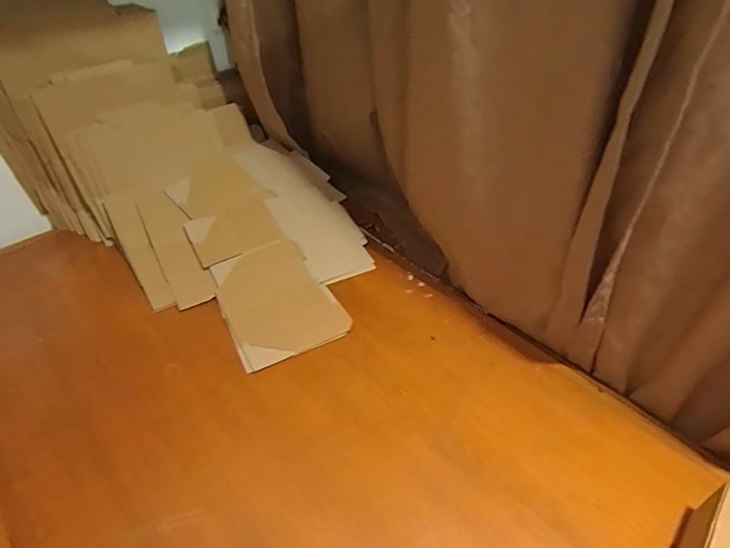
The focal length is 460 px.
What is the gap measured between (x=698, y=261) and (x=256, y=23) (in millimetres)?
834

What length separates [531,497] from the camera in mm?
598

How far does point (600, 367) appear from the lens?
0.713 m

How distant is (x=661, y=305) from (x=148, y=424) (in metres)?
0.742

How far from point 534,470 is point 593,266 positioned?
0.286 meters

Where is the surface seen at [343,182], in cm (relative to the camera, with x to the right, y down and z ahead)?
(-5.3, -22.2, 111.5)

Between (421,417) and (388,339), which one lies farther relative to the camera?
(388,339)

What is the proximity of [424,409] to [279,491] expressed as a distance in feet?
0.765

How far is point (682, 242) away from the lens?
52.5cm

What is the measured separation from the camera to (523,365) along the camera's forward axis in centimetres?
75.5

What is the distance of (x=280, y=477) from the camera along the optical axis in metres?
0.612

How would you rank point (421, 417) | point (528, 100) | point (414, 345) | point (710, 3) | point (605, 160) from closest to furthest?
point (710, 3) < point (605, 160) < point (528, 100) < point (421, 417) < point (414, 345)

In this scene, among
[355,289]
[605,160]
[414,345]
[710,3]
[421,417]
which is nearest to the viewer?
[710,3]

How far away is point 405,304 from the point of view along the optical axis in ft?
2.819

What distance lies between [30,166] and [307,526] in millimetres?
916

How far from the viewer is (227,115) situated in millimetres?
1094

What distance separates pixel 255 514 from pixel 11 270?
2.208 feet

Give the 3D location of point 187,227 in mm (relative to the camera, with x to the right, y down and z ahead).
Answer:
(-371, -96, 964)

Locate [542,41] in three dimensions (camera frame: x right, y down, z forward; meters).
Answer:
(0.203, -0.266, 0.528)

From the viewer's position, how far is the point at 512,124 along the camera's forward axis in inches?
23.50

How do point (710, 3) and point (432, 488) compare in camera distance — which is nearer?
point (710, 3)

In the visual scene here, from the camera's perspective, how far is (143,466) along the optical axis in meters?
0.659
